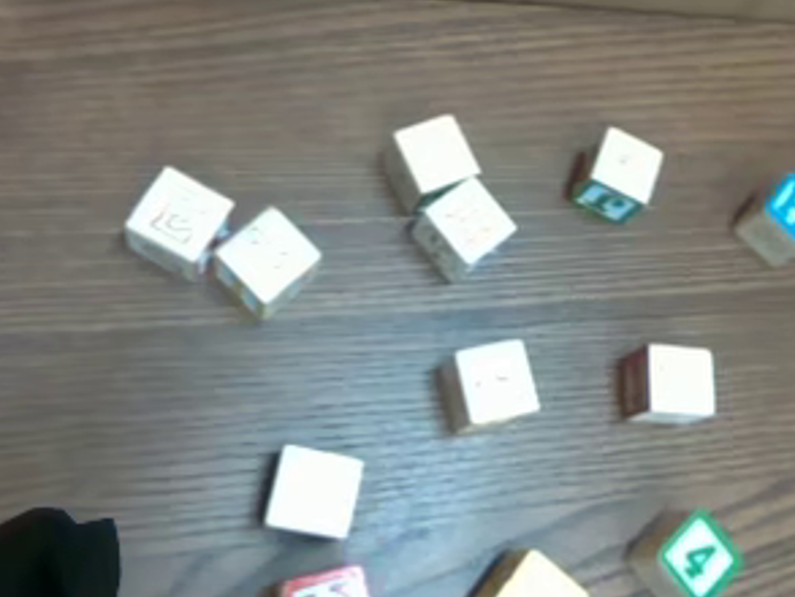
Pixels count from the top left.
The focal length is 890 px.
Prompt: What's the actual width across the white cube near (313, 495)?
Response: Approx. 0.031 m.

